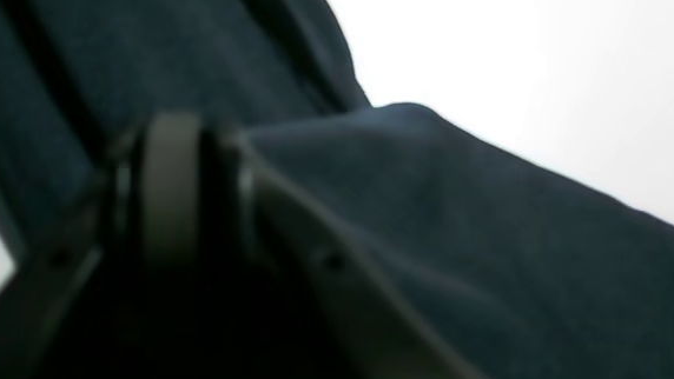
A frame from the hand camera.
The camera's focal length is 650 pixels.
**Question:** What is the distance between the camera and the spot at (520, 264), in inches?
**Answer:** 10.6in from the camera.

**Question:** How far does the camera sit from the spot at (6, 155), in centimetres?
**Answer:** It's roughly 20.8cm from the lens.

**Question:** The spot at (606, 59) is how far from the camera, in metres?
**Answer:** Somewhere near 0.326m.

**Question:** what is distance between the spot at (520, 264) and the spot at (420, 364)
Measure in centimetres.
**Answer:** That's roughly 21.1cm.

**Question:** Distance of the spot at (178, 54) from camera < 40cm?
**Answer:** Yes

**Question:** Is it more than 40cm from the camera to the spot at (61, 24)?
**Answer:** No

